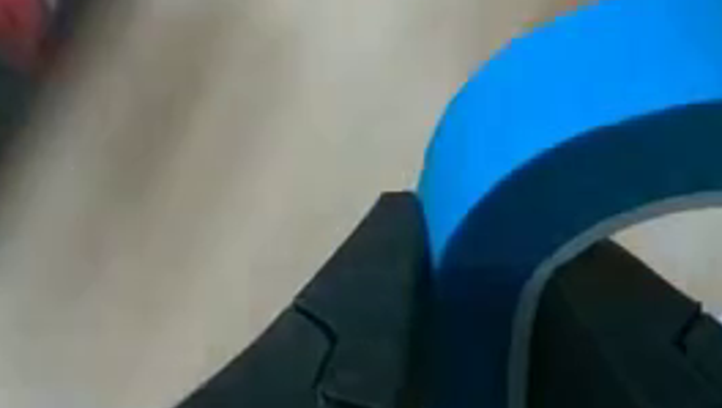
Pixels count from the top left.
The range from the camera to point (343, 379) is 65mm.
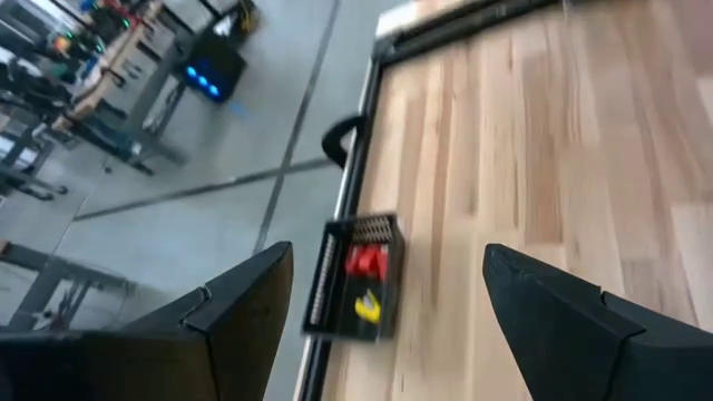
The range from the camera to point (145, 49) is 3535mm.
